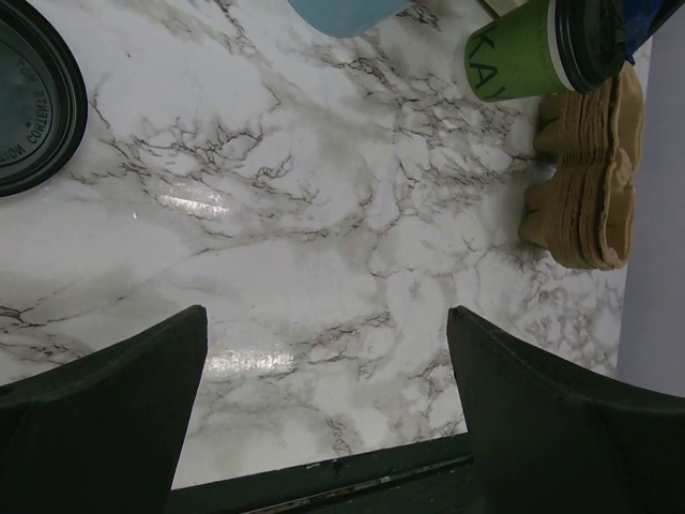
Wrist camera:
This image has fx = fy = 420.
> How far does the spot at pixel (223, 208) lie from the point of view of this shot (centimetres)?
Around 25.9 centimetres.
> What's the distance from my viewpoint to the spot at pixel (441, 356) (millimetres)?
It's about 405 millimetres away.
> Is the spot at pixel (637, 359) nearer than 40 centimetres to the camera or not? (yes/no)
no
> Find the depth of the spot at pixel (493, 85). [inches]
Estimated at 14.6 inches.
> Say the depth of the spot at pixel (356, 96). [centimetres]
It's 32.1 centimetres away.
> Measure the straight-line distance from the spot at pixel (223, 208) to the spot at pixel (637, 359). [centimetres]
Roughly 77.8 centimetres.
